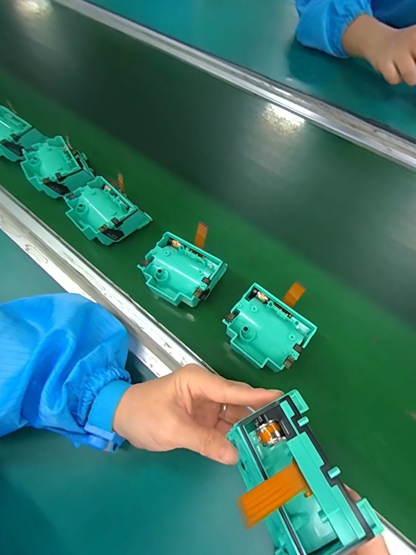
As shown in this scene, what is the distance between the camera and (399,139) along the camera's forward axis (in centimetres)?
42.0

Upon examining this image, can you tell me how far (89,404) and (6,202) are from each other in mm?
338

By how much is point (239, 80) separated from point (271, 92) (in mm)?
66

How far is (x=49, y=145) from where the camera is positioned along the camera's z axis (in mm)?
377

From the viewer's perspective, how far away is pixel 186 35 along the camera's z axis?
1220 mm

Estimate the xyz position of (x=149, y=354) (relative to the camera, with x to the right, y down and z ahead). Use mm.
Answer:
(-62, 81, 290)

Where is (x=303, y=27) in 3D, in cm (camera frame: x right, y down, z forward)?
(17.4, -45.2, 49.7)

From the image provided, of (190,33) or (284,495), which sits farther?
(190,33)

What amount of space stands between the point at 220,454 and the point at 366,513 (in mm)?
92

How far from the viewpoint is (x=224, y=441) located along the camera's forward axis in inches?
7.78

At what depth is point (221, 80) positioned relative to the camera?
1.591 feet

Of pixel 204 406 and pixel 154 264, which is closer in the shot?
pixel 204 406

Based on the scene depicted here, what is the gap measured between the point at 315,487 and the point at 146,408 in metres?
0.117

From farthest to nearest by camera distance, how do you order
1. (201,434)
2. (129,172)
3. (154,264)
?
(129,172) → (154,264) → (201,434)

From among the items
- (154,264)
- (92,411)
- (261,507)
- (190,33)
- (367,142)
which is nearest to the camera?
(261,507)

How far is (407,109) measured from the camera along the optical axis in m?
0.460

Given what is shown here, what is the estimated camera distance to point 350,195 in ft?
2.275

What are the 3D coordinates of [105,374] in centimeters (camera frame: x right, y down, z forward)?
(-8.6, 8.1, 23.1)

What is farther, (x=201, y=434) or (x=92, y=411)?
(x=92, y=411)

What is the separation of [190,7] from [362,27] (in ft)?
3.329

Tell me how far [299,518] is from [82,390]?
0.171 metres

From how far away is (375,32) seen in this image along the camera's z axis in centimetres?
42.9

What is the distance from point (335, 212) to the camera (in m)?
0.723
